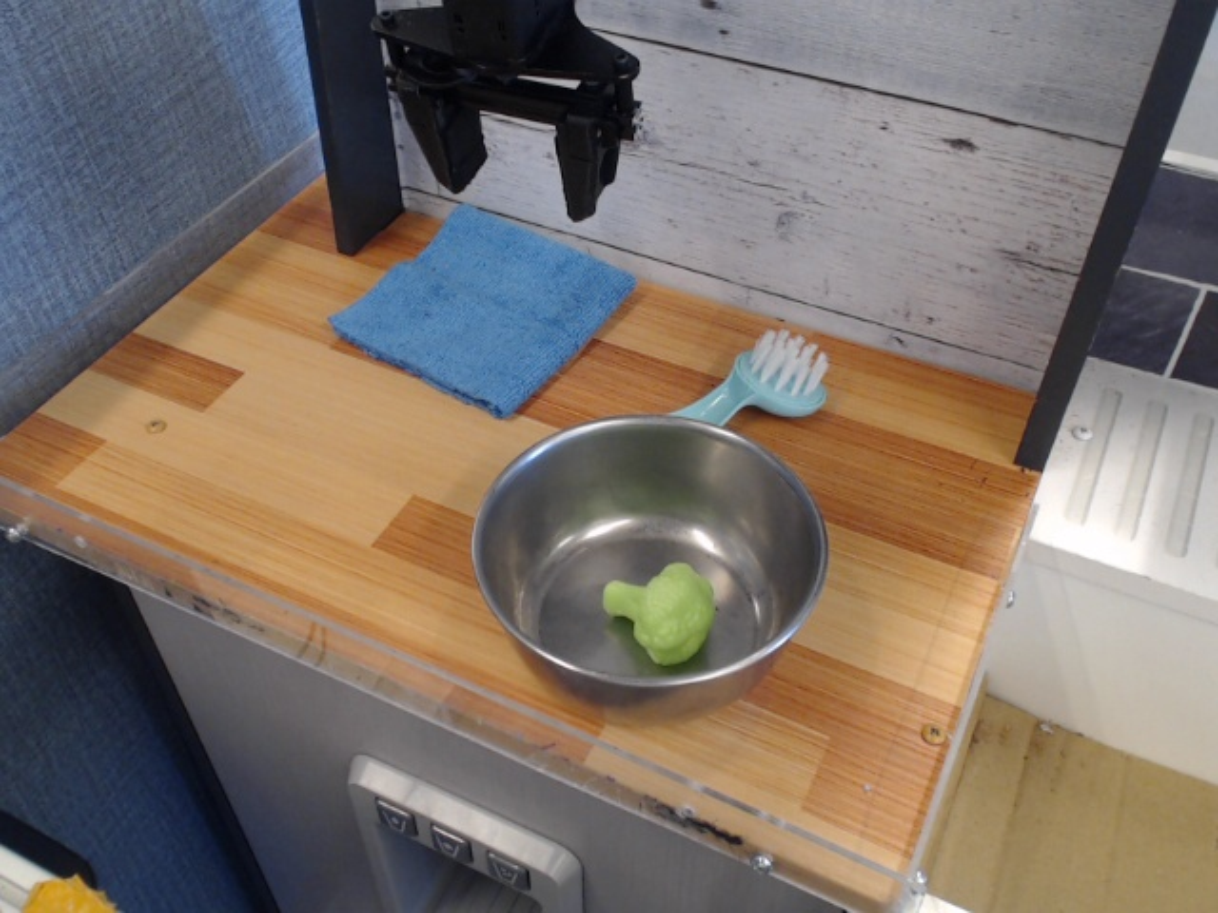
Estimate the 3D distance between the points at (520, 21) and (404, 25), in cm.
5.5
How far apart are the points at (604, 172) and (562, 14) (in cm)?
6.1
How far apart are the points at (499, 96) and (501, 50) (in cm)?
2.8
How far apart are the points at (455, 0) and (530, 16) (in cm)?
2.6
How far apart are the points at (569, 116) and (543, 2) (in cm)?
4.0
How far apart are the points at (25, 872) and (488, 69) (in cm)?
28.2
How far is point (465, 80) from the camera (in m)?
0.427
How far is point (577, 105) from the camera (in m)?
0.405
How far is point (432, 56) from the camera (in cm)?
41.3
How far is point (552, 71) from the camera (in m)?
0.395
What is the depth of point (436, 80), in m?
0.429
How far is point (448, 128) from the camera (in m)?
0.444
